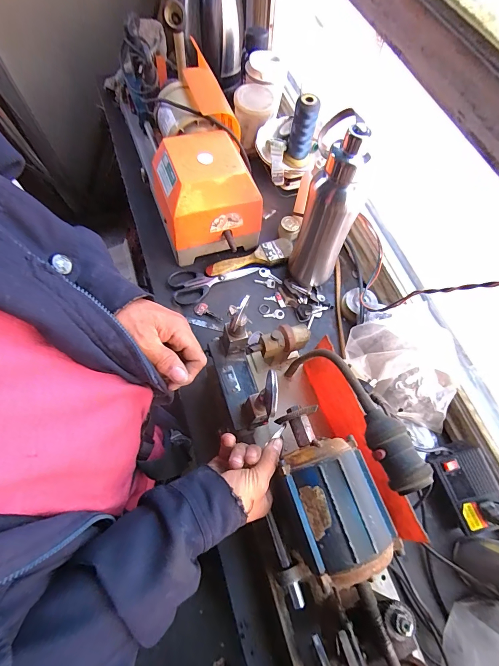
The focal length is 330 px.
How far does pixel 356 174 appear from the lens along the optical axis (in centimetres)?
41.4

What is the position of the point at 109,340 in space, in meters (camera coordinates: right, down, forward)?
(-0.119, 0.006, 0.278)

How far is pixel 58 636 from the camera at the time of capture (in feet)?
0.771

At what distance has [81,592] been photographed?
254 millimetres

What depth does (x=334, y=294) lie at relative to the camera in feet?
2.028

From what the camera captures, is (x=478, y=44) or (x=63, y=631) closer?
(x=63, y=631)

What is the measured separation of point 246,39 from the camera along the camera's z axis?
0.669 meters

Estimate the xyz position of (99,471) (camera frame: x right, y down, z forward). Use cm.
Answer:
(-12.7, 11.8, 27.8)

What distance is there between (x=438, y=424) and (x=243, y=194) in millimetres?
467

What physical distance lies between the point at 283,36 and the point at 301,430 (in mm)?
815

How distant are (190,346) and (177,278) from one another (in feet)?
0.842

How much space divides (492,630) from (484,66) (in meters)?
0.624

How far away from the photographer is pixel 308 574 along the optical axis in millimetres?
401

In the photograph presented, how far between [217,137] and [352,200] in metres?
0.241

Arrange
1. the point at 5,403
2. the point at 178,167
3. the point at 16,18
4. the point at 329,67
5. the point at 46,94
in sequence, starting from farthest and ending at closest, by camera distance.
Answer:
the point at 46,94 > the point at 16,18 > the point at 329,67 > the point at 178,167 > the point at 5,403

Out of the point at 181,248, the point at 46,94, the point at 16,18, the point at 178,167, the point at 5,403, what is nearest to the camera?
the point at 5,403

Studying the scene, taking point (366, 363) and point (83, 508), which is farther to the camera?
point (366, 363)

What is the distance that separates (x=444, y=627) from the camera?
0.420 meters

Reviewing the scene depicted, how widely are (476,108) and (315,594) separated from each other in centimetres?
57.4

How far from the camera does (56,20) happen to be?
0.849 metres

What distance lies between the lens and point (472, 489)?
1.475 ft

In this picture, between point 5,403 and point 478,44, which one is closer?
point 5,403

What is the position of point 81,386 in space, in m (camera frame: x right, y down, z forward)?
(-0.136, 0.043, 0.264)
